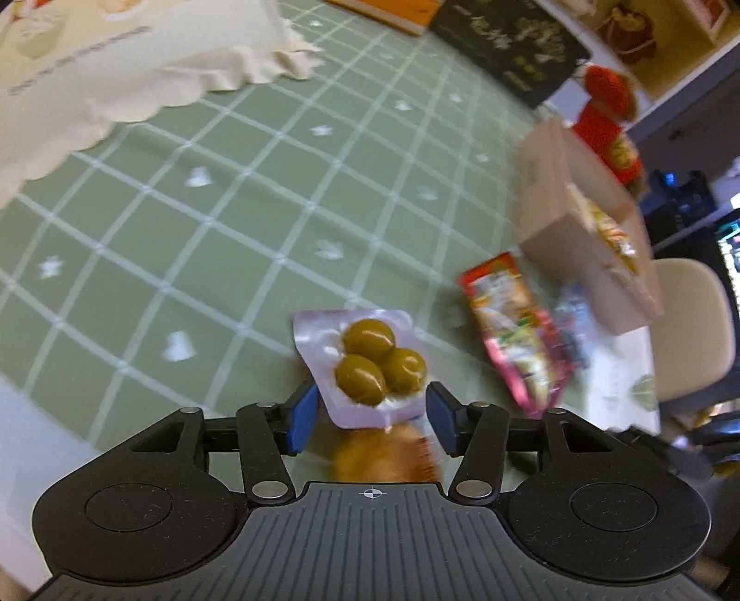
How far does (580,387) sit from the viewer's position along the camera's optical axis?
0.282 meters

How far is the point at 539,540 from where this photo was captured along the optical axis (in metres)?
0.044

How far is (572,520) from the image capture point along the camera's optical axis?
0.046m

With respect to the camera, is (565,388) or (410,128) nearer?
(565,388)

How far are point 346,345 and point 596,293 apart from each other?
0.278 metres

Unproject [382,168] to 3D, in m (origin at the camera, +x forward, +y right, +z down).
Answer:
(0.262, 0.009, -0.109)

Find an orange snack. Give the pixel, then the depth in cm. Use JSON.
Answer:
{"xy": [384, 456], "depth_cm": 16.3}

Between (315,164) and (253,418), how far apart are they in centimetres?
20.0

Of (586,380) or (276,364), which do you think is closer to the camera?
(276,364)

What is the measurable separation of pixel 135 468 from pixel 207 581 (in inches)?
1.38

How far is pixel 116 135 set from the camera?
17.3 centimetres

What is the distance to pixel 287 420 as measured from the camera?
0.306ft

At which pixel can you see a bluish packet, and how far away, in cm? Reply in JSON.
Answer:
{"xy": [573, 322], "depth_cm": 27.3}

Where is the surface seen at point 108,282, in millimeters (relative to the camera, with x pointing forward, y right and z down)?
(149, -144, -13)

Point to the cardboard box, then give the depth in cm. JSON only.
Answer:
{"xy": [564, 249], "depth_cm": 27.9}

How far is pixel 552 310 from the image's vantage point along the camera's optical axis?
296mm

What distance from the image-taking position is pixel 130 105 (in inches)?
7.03

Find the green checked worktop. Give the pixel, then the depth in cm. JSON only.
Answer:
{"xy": [207, 207], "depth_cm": 18.9}

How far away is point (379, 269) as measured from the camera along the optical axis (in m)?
0.227

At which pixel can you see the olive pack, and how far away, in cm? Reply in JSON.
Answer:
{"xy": [366, 366], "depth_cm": 17.2}

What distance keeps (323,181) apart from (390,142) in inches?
3.44

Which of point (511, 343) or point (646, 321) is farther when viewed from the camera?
point (646, 321)
